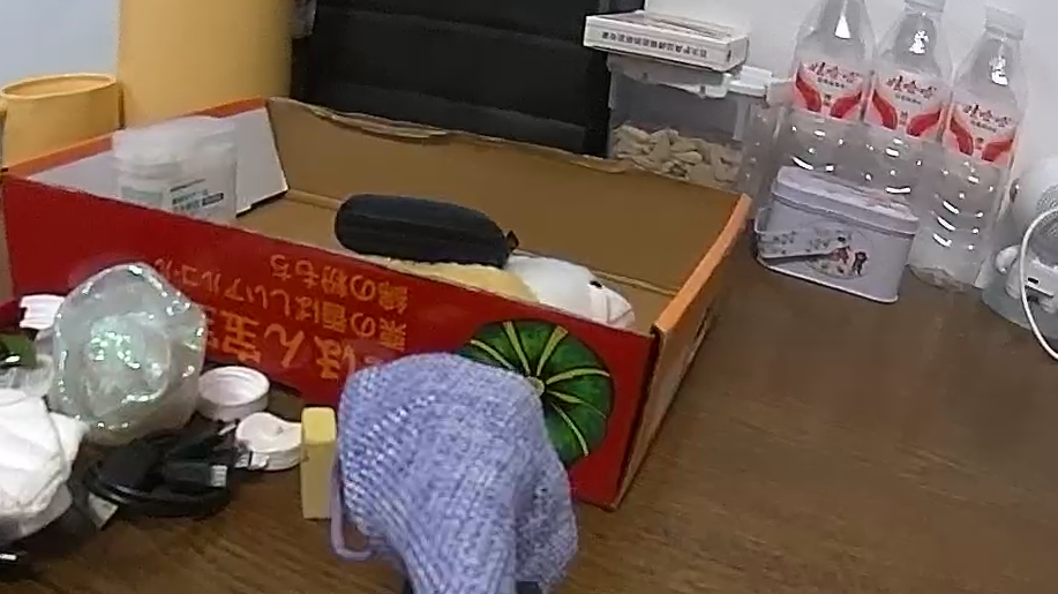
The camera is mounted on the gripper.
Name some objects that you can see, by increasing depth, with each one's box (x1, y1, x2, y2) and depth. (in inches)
red cardboard box: [1, 99, 749, 506]; 12.5 in
plastic water bottle: [909, 9, 1026, 287]; 21.3 in

